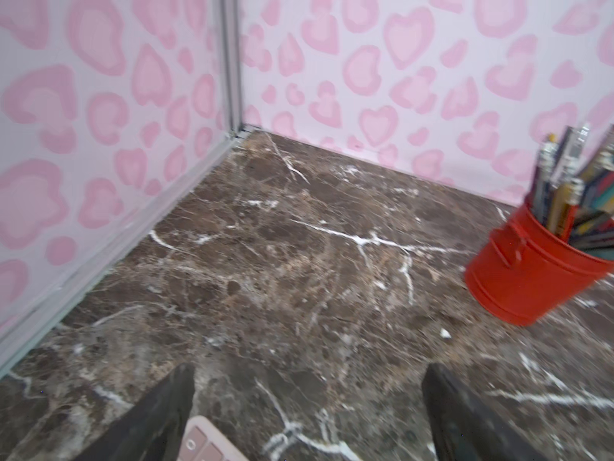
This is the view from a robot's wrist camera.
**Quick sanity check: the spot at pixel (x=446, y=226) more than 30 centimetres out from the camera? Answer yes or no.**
yes

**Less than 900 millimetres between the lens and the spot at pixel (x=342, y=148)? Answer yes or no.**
yes

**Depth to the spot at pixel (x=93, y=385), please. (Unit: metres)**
Close to 0.21 metres.

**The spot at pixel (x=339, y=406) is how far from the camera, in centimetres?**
About 23 centimetres.

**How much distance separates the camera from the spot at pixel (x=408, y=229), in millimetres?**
Maybe 384 millimetres.

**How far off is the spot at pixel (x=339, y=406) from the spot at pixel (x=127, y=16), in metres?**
Roughly 0.46 metres.

